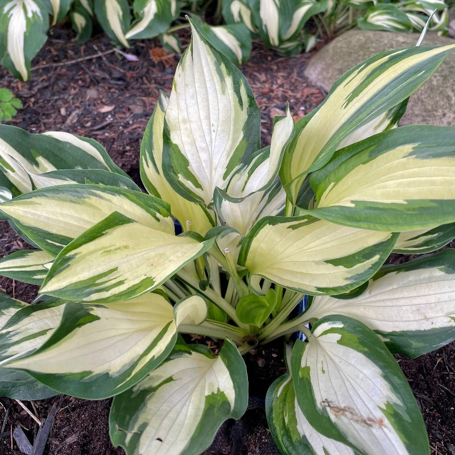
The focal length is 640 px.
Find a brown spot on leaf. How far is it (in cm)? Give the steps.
Position in the image: (352, 414)
Endpoints: (320, 402), (384, 426)
Apparent span = sqrt((384 - 320)^2 + (426 - 402)^2) = 68 px
Actual span: about 4.7 cm
Depth = focal length * actual span / apparent span = 640 * 4.7 / 68 = 44.2 cm
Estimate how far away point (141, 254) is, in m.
0.44
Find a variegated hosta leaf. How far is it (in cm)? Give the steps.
Position in the image: (207, 122)
Endpoints: (202, 201), (214, 49)
Apparent span = sqrt((214 - 202)^2 + (201 - 49)^2) = 152 px
Actual span: about 12.1 cm
Depth = focal length * actual span / apparent span = 640 * 12.1 / 152 = 50.9 cm
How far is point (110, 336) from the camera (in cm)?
44.9
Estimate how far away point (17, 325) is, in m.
0.47
